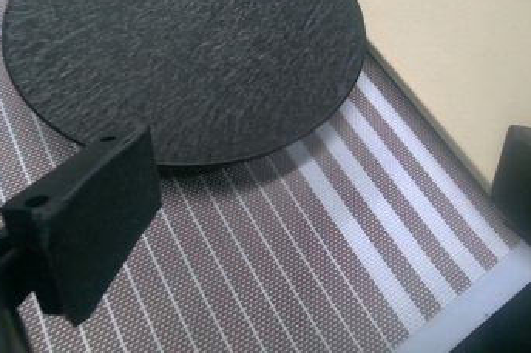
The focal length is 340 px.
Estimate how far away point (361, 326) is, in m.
0.162
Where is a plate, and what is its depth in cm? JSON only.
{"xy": [186, 62], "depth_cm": 20.1}
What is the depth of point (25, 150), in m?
0.176
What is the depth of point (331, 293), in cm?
16.6
